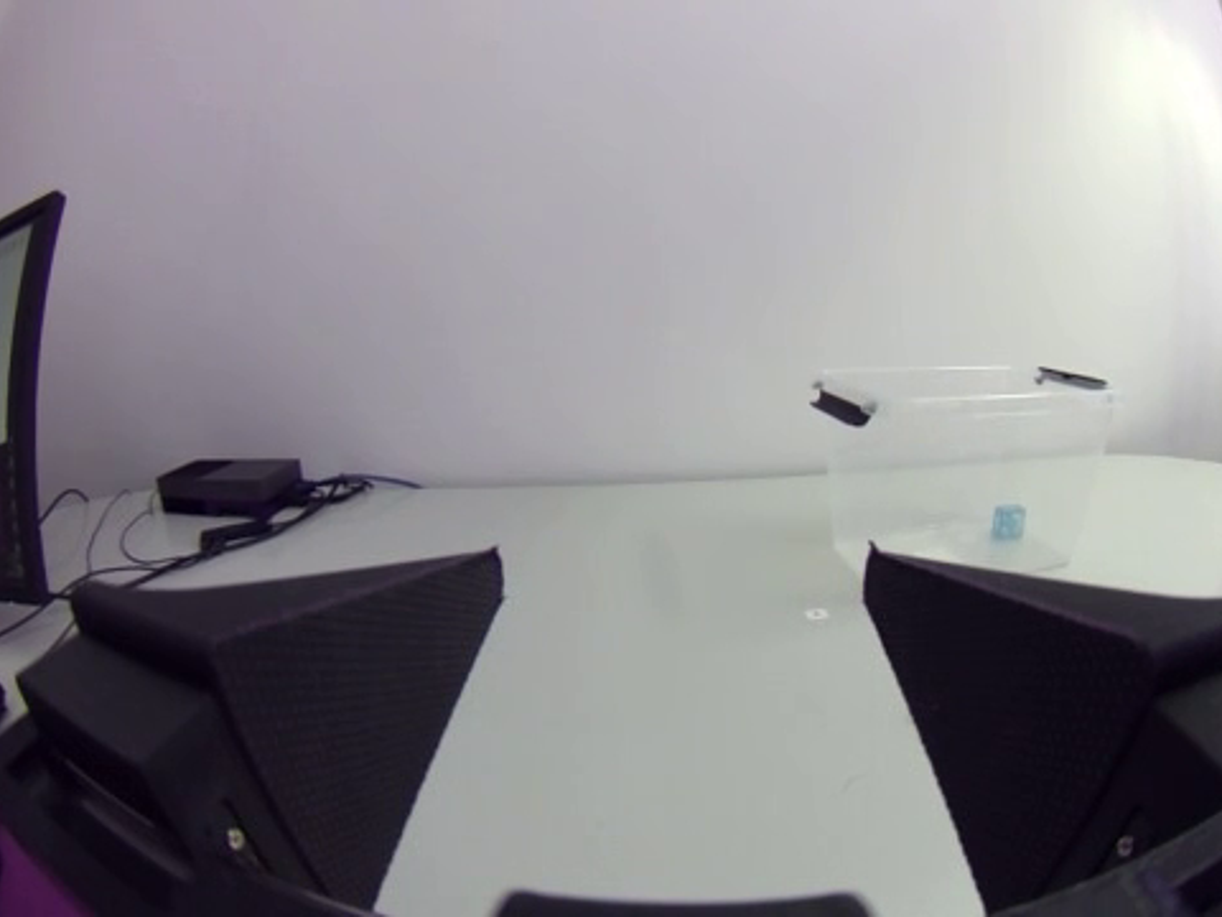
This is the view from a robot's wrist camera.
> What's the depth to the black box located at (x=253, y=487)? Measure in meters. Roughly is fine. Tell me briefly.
The depth is 0.62 metres.
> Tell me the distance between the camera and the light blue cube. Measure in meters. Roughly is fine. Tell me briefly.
0.46 metres or so.
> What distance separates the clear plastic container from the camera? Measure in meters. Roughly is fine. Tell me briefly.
Its depth is about 0.43 metres.
